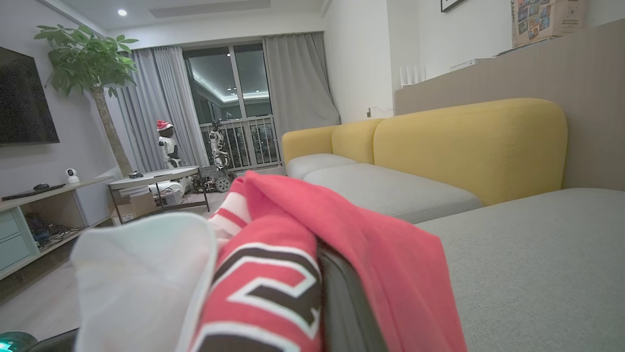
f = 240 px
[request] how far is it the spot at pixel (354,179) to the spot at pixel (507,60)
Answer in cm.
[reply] 87.6
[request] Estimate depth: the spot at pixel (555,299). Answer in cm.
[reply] 37.0
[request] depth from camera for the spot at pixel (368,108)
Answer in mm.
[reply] 2646
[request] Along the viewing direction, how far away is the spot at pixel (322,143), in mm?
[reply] 3069
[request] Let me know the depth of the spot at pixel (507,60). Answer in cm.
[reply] 104.5
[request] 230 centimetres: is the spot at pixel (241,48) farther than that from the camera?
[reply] yes
